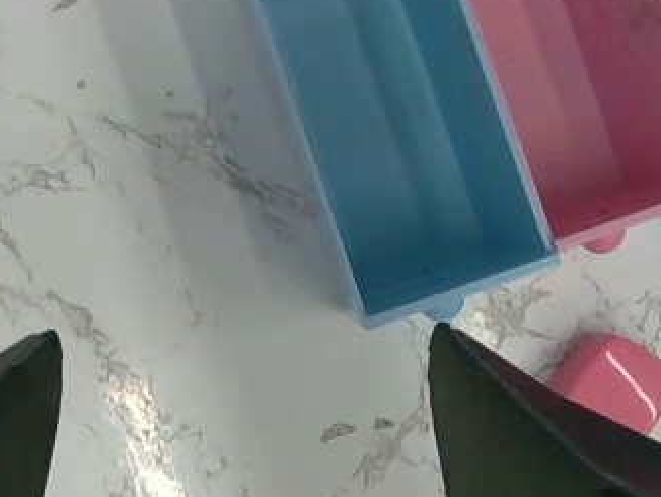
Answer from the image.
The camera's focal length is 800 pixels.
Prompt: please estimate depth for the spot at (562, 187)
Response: approximately 37.6 cm

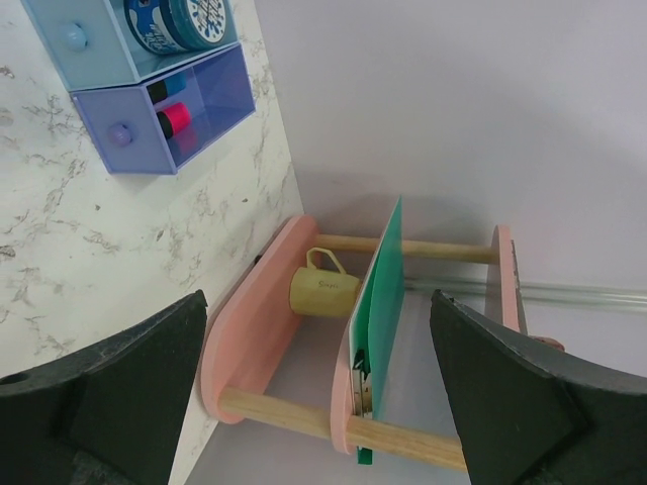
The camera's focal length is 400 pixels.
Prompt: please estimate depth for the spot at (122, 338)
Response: approximately 9.7 cm

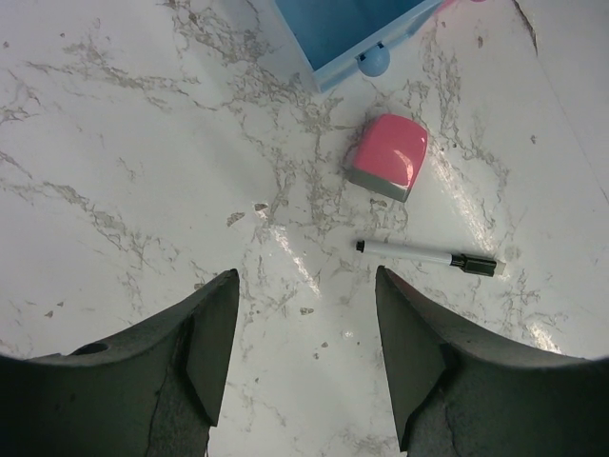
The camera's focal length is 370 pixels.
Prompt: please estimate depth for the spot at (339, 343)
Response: approximately 30.4 cm

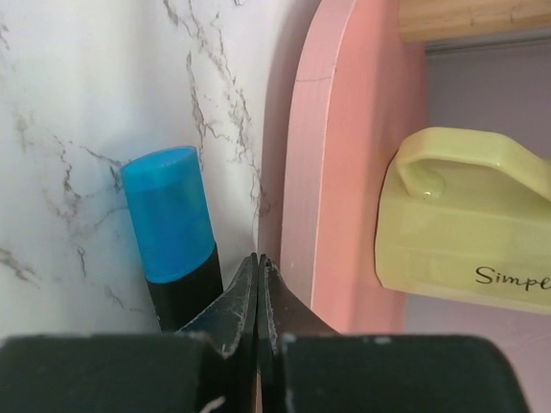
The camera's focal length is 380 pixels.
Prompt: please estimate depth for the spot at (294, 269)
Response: approximately 14.2 cm

